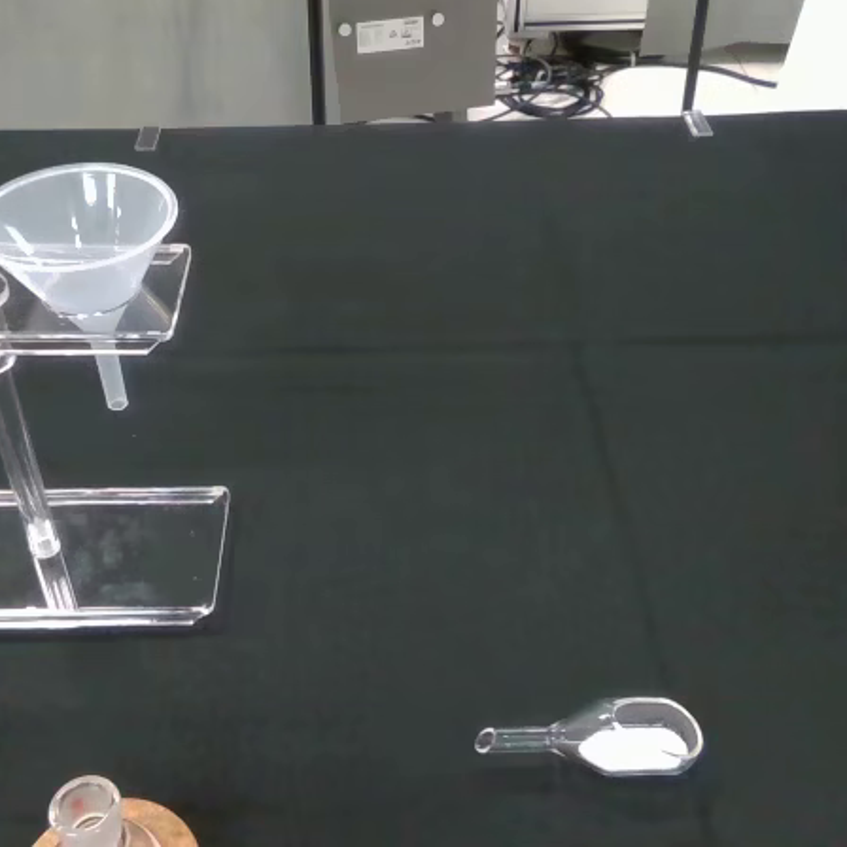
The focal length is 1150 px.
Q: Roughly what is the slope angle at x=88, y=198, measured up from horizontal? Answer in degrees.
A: 55 degrees.
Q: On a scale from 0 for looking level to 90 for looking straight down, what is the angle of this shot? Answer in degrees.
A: 41 degrees.
